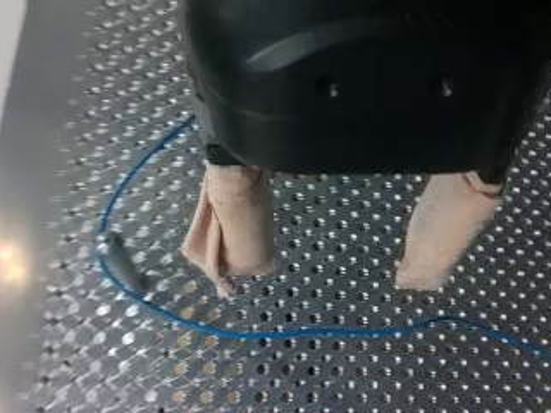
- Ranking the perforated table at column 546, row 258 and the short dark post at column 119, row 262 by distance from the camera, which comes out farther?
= perforated table
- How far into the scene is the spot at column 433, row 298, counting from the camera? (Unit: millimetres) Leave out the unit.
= 438
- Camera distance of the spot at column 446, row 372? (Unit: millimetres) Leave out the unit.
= 427
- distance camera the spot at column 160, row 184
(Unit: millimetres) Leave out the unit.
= 423
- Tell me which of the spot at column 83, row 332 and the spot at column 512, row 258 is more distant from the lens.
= spot at column 512, row 258
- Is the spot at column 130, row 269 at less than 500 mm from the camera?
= yes
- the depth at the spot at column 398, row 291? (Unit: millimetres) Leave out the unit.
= 434
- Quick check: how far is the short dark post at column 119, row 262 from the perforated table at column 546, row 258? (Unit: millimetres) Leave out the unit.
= 382
